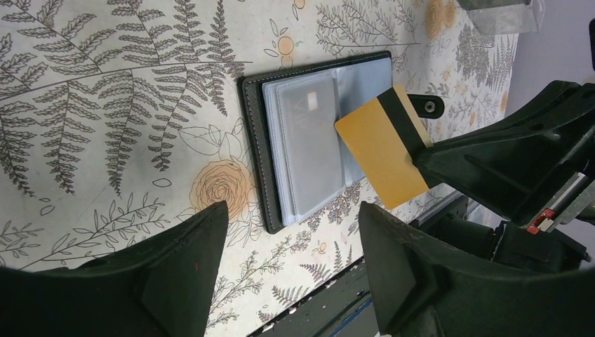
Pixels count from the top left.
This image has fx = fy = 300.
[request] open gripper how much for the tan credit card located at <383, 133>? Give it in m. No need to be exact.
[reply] 0.05 m.
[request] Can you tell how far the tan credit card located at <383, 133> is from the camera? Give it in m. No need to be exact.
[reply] 0.22 m.
